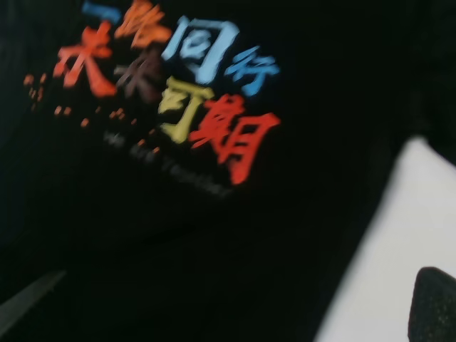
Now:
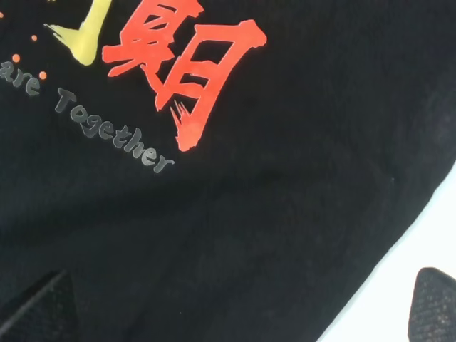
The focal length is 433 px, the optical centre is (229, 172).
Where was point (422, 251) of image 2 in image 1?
[397, 237]
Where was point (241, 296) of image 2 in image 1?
[280, 273]
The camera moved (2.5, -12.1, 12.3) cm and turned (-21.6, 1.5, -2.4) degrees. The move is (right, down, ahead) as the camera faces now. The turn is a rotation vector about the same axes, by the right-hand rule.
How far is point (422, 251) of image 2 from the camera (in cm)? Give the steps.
Match in image 1: (397, 237)
Lens distortion: small
Without the rotation = (397, 237) rotated by (21.6, -1.5, 2.4) degrees = (387, 79)
Disparity in y = 79 - 251 = -172 px
Pixels from centre = 79 - 172 = -93 px
Depth = (focal length · move down - pixels from centre · move ahead) / disparity = (433 · (-12.1) - (-93) · 12.3) / (-172) = (-5239.3 - (-1143.9)) / (-172) = -4095.4 / (-172) = 23.8 cm
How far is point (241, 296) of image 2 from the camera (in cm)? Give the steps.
Match in image 1: (280, 273)
Lens distortion: small
Without the rotation = (280, 273) rotated by (21.6, -1.5, 2.4) degrees = (267, 109)
Disparity in y = 109 - 296 = -187 px
Pixels from centre = 109 - 172 = -63 px
Depth = (focal length · move down - pixels from centre · move ahead) / disparity = (433 · (-12.1) - (-63) · 12.3) / (-187) = (-5239.3 - (-774.9)) / (-187) = -4464.4 / (-187) = 23.9 cm
